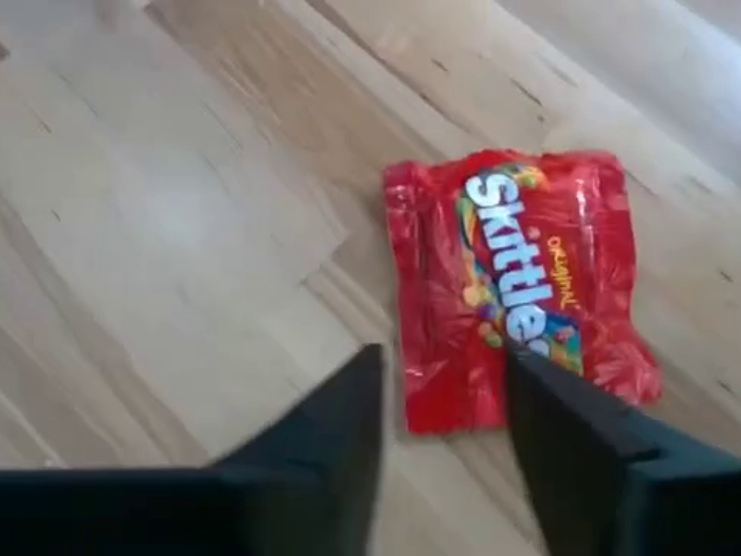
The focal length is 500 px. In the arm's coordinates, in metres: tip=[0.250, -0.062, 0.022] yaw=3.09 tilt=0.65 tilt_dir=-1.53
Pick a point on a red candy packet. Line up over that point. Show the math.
Red candy packet: pixel (508, 221)
Where the gripper would land: (450, 375)
Error right in the picture: about 0.017 m
Error up in the picture: about 0.042 m
Picture right, in the arm's axes = (cos(yaw), sin(yaw)) = (cos(3.09), sin(3.09)) = (-0.999, 0.052)
Picture up, in the arm's axes = (-sin(yaw), cos(yaw)) = (-0.052, -0.999)
Move = error right * picture right + error up * picture up = 0.017 * (-0.999, 0.052) + 0.042 * (-0.052, -0.999) = (-0.019, -0.041) m
Target = tip + move = (0.250, -0.062) + (-0.019, -0.041) = (0.231, -0.103) m
Length of the move = sqrt((-0.019)^2 + (-0.041)^2) = 0.045 m
Lined up to begin with (within 0.02 m)? 0.045 >= 0.02, so no
